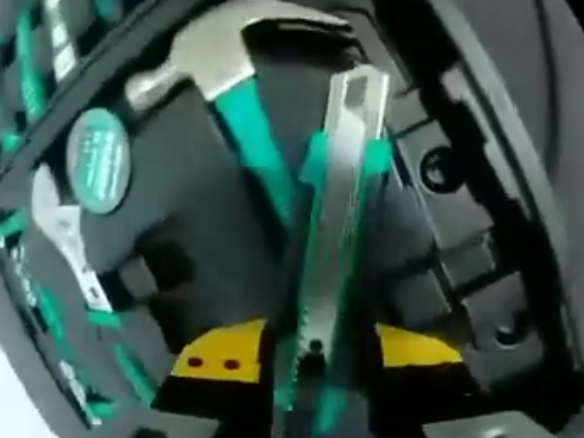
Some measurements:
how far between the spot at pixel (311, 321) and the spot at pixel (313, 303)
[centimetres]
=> Approx. 0.8 cm
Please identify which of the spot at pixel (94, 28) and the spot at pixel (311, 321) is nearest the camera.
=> The spot at pixel (311, 321)
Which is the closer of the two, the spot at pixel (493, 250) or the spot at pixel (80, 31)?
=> The spot at pixel (493, 250)
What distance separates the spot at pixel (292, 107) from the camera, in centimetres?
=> Approx. 13.5 cm
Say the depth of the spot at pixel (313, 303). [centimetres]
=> Approx. 13.0 cm
